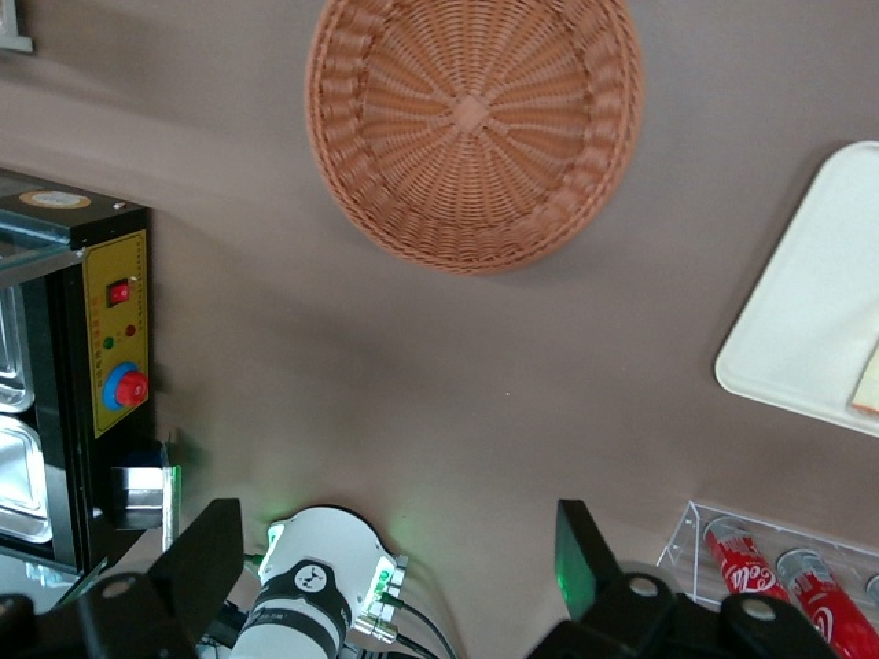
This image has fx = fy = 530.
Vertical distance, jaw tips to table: 0.427 m
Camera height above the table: 0.553 m
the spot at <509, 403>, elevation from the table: 0.000 m
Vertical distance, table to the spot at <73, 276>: 0.122 m
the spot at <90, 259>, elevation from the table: 0.102 m
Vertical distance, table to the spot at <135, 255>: 0.035 m
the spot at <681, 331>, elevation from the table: 0.000 m
